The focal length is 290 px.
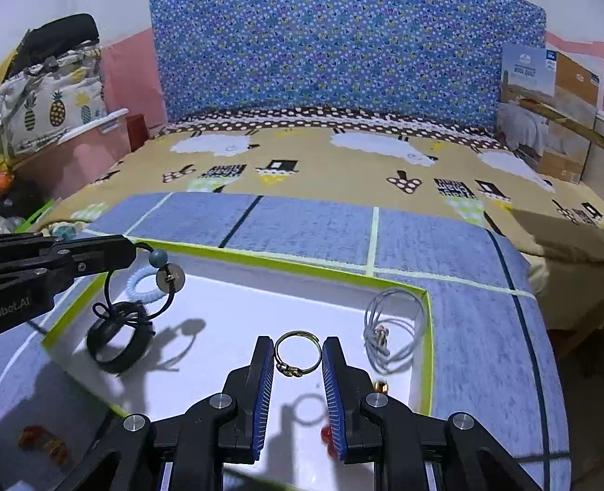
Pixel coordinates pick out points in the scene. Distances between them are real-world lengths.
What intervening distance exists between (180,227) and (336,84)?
1124 mm

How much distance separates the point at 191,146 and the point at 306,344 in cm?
89.3

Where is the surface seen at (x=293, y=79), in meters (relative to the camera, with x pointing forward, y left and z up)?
(1.161, 0.033, 0.772)

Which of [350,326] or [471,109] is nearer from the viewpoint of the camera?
[350,326]

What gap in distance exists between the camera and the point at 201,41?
1069 millimetres

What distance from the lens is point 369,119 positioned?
1.126m

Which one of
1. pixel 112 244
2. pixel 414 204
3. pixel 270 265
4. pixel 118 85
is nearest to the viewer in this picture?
pixel 112 244

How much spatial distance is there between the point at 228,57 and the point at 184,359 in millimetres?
1384

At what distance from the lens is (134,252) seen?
0.156m

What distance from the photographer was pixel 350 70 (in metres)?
1.101

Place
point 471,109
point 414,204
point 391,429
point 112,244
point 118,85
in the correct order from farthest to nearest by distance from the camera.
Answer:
point 118,85 > point 471,109 > point 414,204 > point 112,244 > point 391,429

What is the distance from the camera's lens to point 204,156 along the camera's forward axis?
31.23 inches

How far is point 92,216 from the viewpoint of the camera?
51.2 centimetres

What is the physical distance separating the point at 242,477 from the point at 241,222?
0.894ft

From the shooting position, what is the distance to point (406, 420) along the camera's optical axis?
6.3cm

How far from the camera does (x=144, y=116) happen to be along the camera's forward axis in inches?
50.91

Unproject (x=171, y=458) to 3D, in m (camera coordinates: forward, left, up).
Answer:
(0.056, 0.036, -0.058)

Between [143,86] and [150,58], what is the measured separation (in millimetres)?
165

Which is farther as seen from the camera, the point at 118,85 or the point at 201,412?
the point at 118,85

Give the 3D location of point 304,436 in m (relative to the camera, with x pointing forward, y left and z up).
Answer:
(0.141, -0.002, -0.112)

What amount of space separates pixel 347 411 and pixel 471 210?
563mm

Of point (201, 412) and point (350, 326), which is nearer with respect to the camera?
point (201, 412)

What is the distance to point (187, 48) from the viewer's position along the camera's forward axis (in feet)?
3.583
